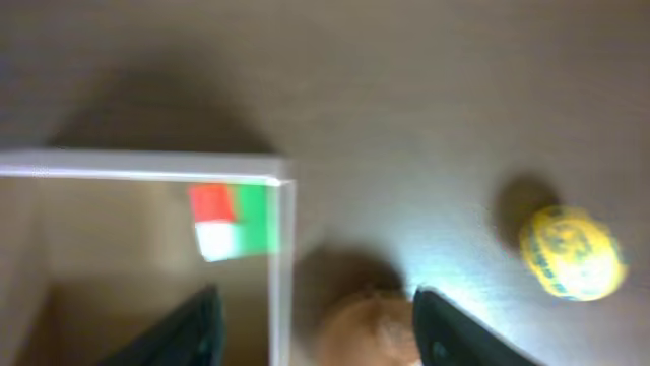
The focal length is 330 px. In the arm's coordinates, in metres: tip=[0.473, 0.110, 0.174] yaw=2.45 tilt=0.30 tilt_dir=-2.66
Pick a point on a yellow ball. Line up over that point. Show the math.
Yellow ball: at (570, 247)
Spot straight below the gripper: (297, 190)
Offset right in the image ≈ 0.204 m
Offset up in the image ≈ -0.038 m
Image right, in the arm's axes = (cos(yaw), sin(yaw)) = (cos(2.45), sin(2.45)) = (-0.770, 0.638)
Image up, in the arm's axes = (-sin(yaw), cos(yaw)) = (-0.638, -0.770)
Move = offset right · image right + offset up · image up = 0.204 · (-0.770, 0.638) + (-0.038) · (-0.638, -0.770) = (-0.133, 0.159) m
Goal = tip + move = (0.473, 0.110) + (-0.133, 0.159) = (0.340, 0.269) m
Distance to move = √((-0.133)² + 0.159²) = 0.207 m
Lined up before moving (within 0.02 m)? 0.207 ≥ 0.02, so no
